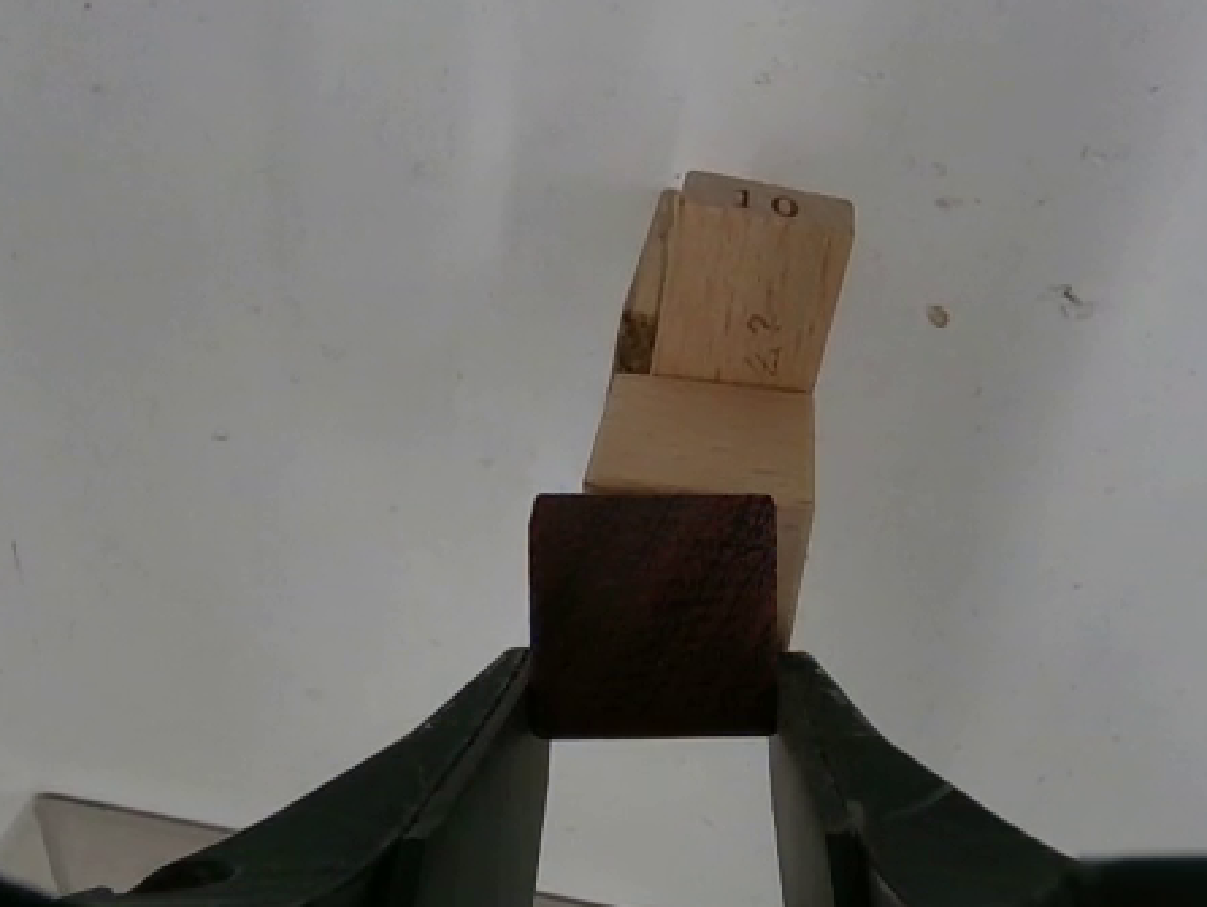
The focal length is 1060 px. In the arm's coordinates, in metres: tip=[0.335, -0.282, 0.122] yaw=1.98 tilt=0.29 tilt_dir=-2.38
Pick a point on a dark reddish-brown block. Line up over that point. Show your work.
Dark reddish-brown block: at (650, 588)
Where the gripper would land: (720, 358)
Offset right in the image ~ 0.002 m
Offset up in the image ~ 0.024 m (measured in the arm's xy plane; from this camera angle, the point appears below the landing spot)
Image right, in the arm's axes = (cos(yaw), sin(yaw)) = (cos(1.98), sin(1.98)) = (-0.398, 0.917)
Image up, in the arm's axes = (-sin(yaw), cos(yaw)) = (-0.917, -0.398)
Move = offset right * image right + offset up * image up = 0.002 * (-0.398, 0.917) + 0.024 * (-0.917, -0.398) = (-0.023, -0.008) m
Target = tip + move = (0.335, -0.282) + (-0.023, -0.008) = (0.312, -0.290) m
Length of the move = sqrt((-0.023)**2 + (-0.008)**2) = 0.024 m
Lined up already (within 0.02 m)? 0.024 >= 0.02, so no
